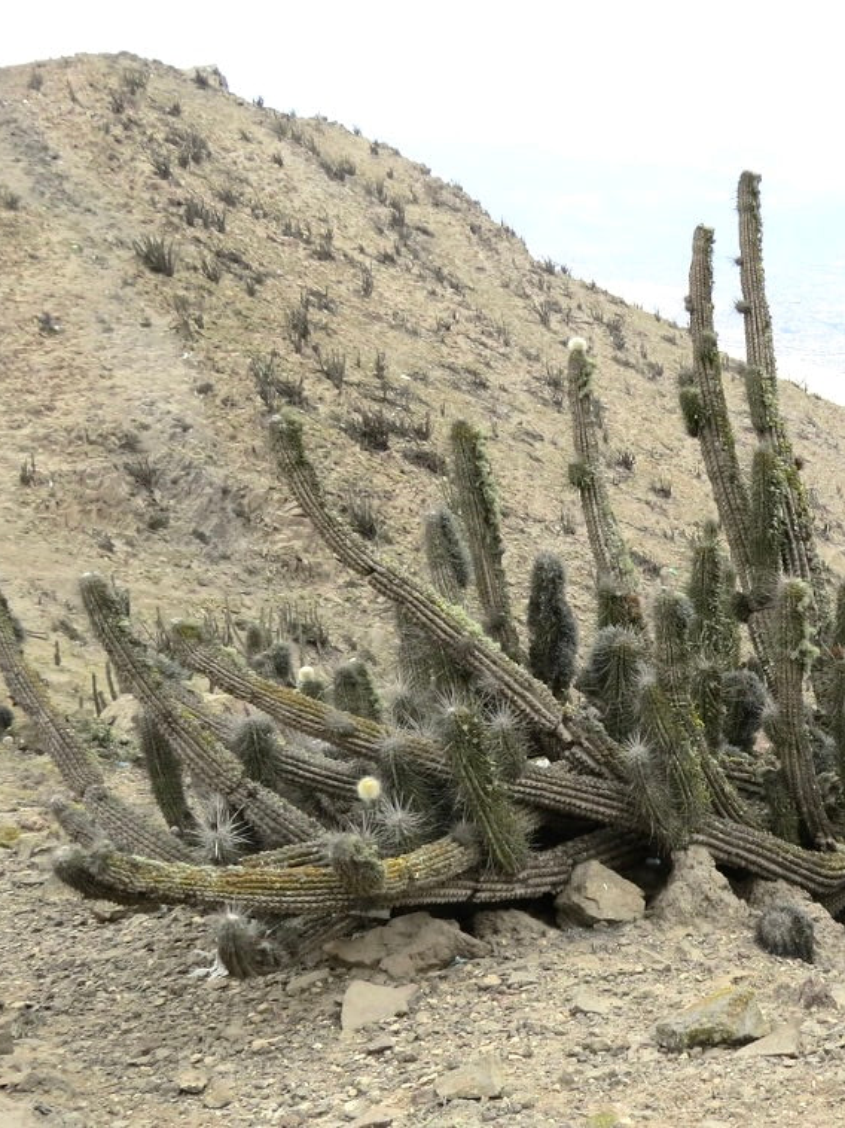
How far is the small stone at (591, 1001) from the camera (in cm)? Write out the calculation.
Edges: (571, 998), (611, 1008)
Actual span ≈ 18.0 cm
Apparent span = sqrt((611 - 571)^2 + (1008 - 998)^2) = 41 px
Focal length ≈ 1260 px
Distance from the camera = focal length * actual span / apparent span = 1260 * 18.0 / 41 = 553.2 cm
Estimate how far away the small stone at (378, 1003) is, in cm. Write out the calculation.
Edges: (341, 1002), (412, 1002)
Actual span ≈ 31.7 cm
Apparent span = 412 - 341 = 71 px
Distance from the camera = focal length * actual span / apparent span = 1260 * 31.7 / 71 = 562.6 cm
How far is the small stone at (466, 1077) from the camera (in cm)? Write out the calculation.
Edges: (435, 1084), (504, 1079)
Actual span ≈ 26.5 cm
Apparent span = sqrt((504 - 435)^2 + (1084 - 1079)^2) = 69 px
Distance from the camera = focal length * actual span / apparent span = 1260 * 26.5 / 69 = 483.9 cm
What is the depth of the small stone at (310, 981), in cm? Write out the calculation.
Edges: (284, 989), (331, 974)
Actual span ≈ 22.9 cm
Apparent span = sqrt((331 - 284)^2 + (989 - 974)^2) = 49 px
Distance from the camera = focal length * actual span / apparent span = 1260 * 22.9 / 49 = 588.9 cm
